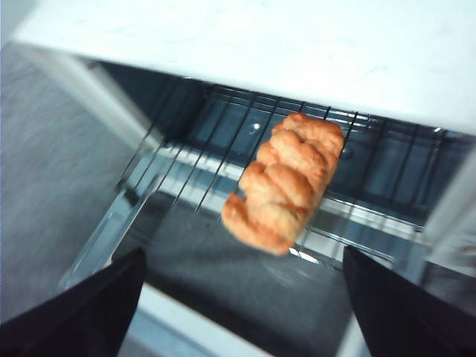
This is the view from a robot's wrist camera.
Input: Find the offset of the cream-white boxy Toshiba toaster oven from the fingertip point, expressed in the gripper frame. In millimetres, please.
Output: 91 millimetres to the left; 44 millimetres up; 237 millimetres forward
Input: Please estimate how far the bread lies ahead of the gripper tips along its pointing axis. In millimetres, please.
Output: 92 millimetres
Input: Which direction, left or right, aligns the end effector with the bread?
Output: right
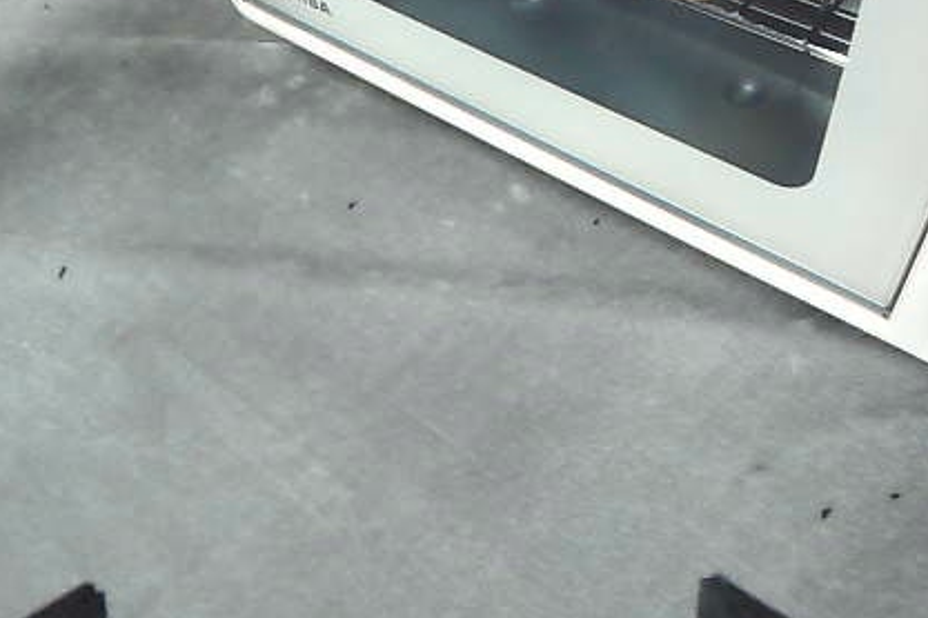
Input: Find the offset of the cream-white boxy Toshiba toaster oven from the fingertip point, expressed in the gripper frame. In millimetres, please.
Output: 116 millimetres to the right; 37 millimetres up; 168 millimetres forward
